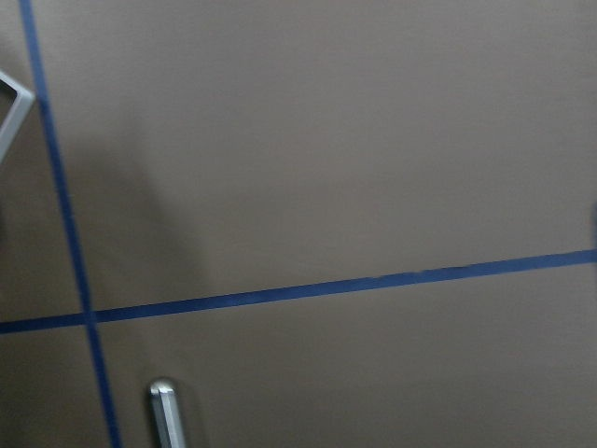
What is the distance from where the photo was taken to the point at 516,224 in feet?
1.04

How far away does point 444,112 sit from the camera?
31.4cm

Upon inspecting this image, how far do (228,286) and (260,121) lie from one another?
12.9 cm

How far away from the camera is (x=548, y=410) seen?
0.33m

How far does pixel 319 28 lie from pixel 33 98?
0.742ft

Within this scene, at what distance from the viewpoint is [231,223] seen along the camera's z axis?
1.100ft

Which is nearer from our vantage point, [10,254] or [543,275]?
[543,275]

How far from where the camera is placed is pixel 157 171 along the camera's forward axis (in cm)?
33.6

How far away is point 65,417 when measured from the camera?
14.29 inches

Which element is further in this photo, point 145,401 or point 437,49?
point 145,401

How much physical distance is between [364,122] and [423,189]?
0.214ft

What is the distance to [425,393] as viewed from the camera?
1.099 ft

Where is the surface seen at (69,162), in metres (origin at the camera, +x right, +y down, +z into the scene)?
(-0.181, -0.050, 0.342)

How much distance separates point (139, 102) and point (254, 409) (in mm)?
257

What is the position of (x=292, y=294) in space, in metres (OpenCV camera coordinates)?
(-0.005, 0.053, 0.337)

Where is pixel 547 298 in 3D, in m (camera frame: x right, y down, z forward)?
(0.184, 0.053, 0.320)

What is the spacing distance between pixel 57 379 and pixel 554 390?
39.6 centimetres

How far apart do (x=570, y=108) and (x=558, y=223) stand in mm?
82

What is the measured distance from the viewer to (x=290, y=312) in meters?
0.34

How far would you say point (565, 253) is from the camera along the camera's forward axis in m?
0.32
